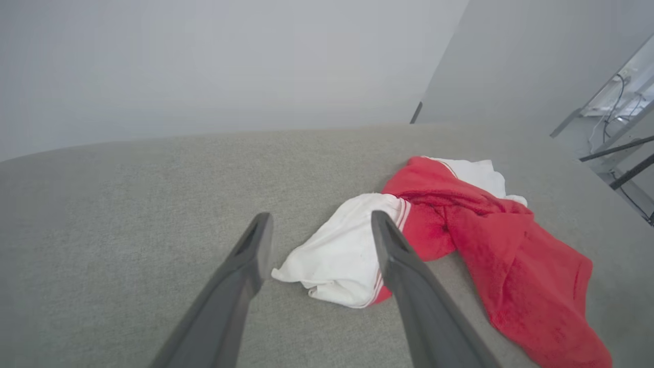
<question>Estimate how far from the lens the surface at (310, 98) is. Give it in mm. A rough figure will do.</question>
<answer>About 617 mm</answer>
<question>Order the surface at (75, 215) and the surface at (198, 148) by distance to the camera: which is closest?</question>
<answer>The surface at (75, 215)</answer>
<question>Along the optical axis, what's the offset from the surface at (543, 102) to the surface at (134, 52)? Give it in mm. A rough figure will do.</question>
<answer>About -526 mm</answer>
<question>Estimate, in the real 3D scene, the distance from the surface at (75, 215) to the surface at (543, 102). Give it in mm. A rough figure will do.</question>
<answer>About 1368 mm</answer>
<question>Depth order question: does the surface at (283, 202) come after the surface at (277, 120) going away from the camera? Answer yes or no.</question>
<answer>No</answer>
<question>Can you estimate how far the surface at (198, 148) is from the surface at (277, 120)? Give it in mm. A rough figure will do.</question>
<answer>About 315 mm</answer>
